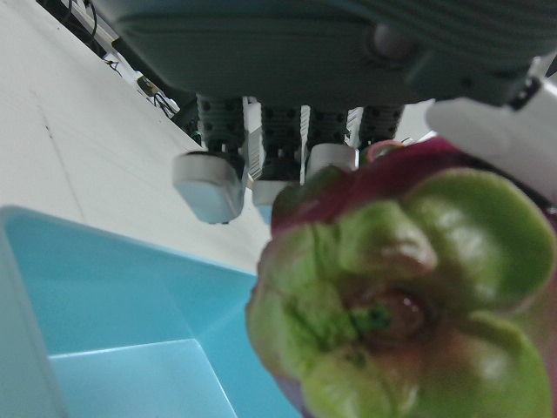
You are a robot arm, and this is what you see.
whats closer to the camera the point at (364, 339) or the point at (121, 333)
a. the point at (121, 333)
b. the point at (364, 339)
b.
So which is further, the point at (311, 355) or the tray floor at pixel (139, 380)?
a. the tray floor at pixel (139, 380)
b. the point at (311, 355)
a.
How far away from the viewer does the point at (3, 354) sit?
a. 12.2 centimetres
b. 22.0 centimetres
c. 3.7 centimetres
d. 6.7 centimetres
a.
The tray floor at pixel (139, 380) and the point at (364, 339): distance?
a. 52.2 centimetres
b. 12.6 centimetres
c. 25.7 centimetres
c.
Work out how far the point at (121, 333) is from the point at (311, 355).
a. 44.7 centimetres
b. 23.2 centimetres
b.
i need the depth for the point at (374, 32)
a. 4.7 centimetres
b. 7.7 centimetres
b.
